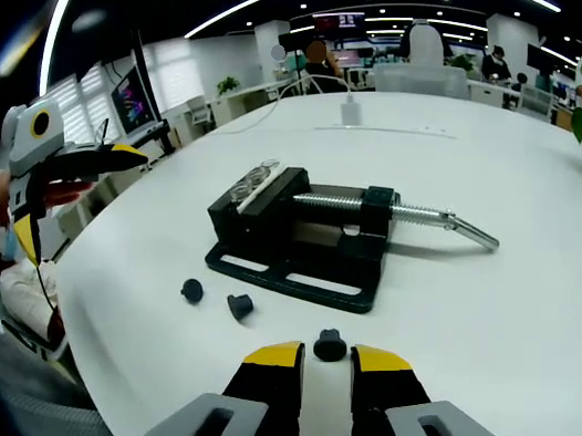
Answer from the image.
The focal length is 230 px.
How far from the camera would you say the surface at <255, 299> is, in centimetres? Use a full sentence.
The camera sees the surface at <255, 299> at a depth of 16.5 centimetres.
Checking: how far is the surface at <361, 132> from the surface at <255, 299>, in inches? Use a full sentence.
The direct distance between the surface at <361, 132> and the surface at <255, 299> works out to 15.0 inches.
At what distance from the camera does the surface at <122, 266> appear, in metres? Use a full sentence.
Seen from the camera, the surface at <122, 266> lies at a depth of 0.243 metres.
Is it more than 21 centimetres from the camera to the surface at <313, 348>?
No.
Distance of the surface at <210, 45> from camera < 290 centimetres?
No.
